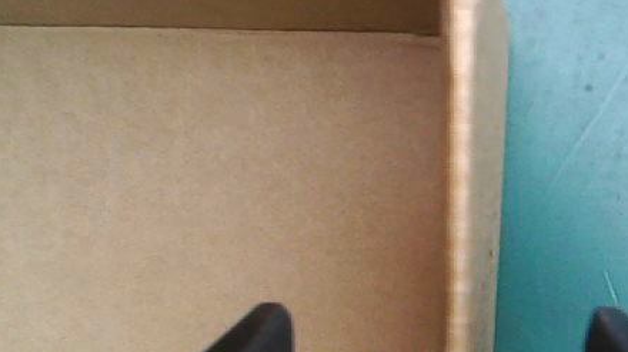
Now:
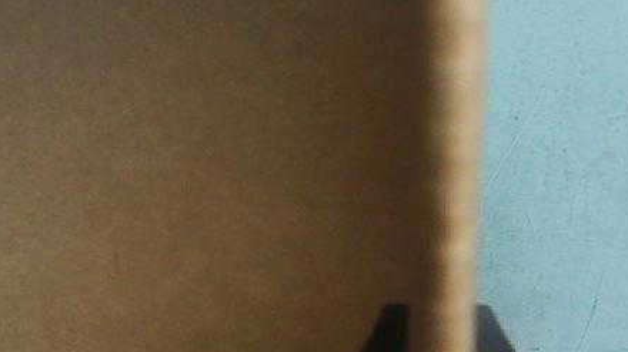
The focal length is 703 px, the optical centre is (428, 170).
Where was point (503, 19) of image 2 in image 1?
out of view
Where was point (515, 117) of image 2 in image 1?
[585, 89]
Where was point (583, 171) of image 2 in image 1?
out of view
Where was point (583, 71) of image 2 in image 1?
out of view
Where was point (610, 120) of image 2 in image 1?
out of view
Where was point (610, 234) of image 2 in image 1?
out of view
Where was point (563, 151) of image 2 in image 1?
out of view
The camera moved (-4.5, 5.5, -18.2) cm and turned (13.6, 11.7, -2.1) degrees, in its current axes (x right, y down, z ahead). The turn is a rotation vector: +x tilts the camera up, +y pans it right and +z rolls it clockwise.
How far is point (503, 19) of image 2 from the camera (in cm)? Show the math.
Match in image 1: out of view, so can't triangulate
Estimated depth ≈ 39.8 cm
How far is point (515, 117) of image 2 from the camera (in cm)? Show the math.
Match in image 1: (585, 89)
Lens distortion: small
Corrected for the turn = (585, 89) rotated by (-13.6, -11.7, 2.1) degrees = (438, 260)
Parallax in y = 260 − 117 = 143 px
Pixels from centre = 260 − 170 = 90 px
Depth = (focal length × move down − pixels from centre × move ahead) / parallax = (703 × 5.5 − 90 × (-18.2)) / 143 = (3866.5 − (-1638)) / 143 = 5504.5 / 143 = 38.5 cm
